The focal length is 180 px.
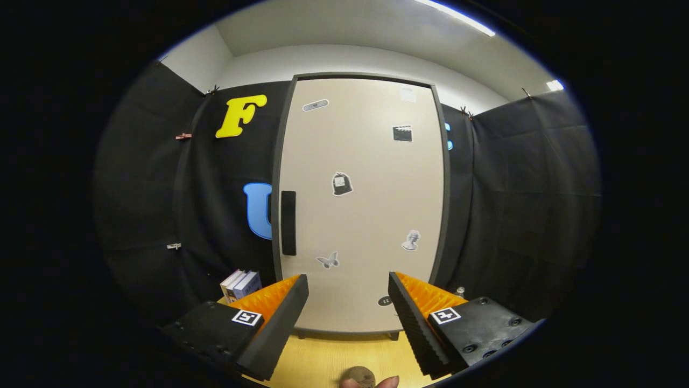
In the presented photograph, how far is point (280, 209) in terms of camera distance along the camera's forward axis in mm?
384

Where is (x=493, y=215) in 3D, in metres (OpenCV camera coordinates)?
(0.883, 0.103, 0.803)

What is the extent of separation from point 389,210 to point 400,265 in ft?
0.530

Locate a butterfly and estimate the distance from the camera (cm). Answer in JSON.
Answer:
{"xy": [328, 261], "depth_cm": 39.0}

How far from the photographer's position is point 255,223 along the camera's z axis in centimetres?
71.5

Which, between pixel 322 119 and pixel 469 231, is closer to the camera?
pixel 322 119

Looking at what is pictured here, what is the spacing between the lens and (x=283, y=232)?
1.260ft

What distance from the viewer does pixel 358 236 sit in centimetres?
38.4

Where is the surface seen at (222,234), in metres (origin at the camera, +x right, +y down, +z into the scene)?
(-0.677, 0.207, 0.758)

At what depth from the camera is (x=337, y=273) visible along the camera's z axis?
393 millimetres

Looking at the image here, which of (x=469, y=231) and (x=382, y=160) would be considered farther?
(x=469, y=231)

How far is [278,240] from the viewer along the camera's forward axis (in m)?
0.389

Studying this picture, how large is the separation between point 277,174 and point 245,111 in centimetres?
79.7

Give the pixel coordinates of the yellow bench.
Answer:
(334, 361)

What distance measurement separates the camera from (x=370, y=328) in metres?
0.408

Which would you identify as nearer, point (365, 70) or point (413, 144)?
point (413, 144)

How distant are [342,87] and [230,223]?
870 millimetres

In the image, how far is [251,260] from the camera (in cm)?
79.2

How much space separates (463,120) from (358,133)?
1.106 metres
